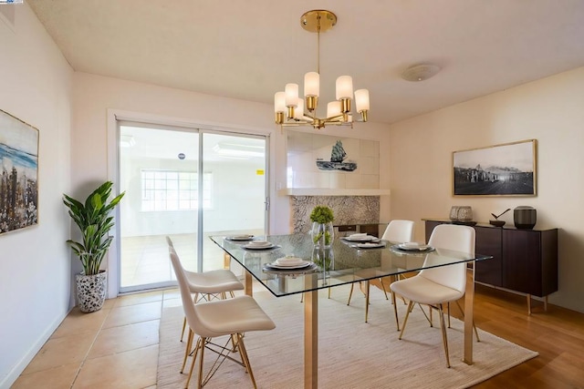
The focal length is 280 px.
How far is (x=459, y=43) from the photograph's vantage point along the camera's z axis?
7.63 ft

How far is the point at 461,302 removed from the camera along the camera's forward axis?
3090 mm

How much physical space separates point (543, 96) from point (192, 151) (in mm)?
4094

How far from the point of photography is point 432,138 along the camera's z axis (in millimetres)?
4227

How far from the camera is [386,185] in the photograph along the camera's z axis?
16.4ft

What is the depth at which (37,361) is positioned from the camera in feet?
6.40

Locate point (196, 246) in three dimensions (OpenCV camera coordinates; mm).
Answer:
(-1273, 694, 3709)

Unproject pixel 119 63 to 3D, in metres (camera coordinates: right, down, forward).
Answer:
(-1.71, -1.30, 2.74)

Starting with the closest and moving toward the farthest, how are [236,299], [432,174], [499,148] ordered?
1. [236,299]
2. [499,148]
3. [432,174]

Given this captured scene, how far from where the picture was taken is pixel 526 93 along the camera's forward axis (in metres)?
3.13

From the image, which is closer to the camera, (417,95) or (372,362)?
(372,362)

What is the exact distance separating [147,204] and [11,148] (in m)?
1.80

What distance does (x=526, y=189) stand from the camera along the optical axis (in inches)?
123

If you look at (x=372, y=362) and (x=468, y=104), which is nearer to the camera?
(x=372, y=362)

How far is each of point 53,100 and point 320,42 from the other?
2.37 m

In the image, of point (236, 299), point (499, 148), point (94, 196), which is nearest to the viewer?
point (236, 299)

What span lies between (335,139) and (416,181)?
4.84 feet

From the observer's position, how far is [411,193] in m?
4.58

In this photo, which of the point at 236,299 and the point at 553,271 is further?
the point at 553,271

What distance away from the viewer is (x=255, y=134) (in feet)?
13.0

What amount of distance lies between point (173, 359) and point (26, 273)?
119cm

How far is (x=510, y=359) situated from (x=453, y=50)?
8.13 feet

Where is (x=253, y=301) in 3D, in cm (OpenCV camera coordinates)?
(-26, 72, 186)
